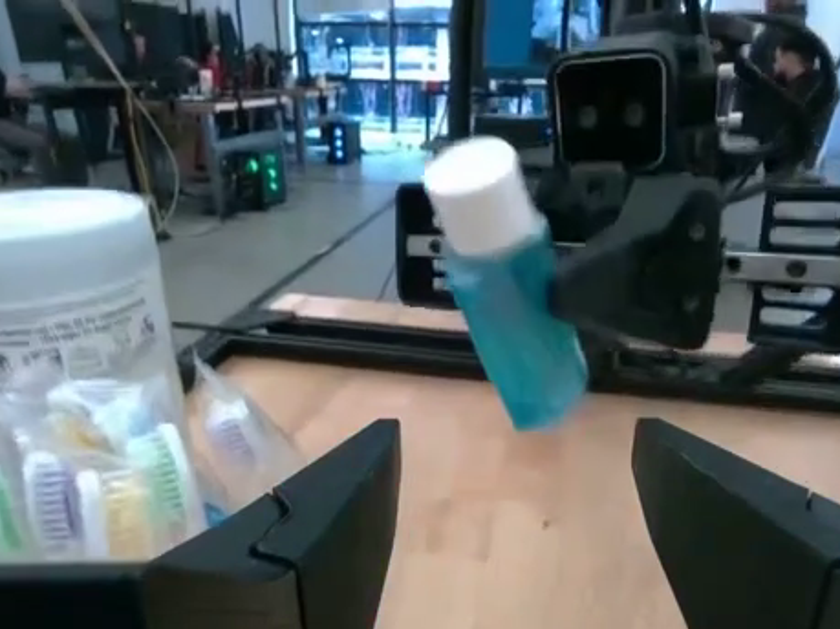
How far does the white cap at (476, 189) sit from the translucent blue toothpaste tube at (500, 255) (centimeters)? No need to be exact. 2
In the real world, how wide is the white cap at (476, 189) (centimeters)? No need to be exact. 2
Any idea how wide the translucent blue toothpaste tube at (500, 255) is (centimeters)? No need to be exact. 3
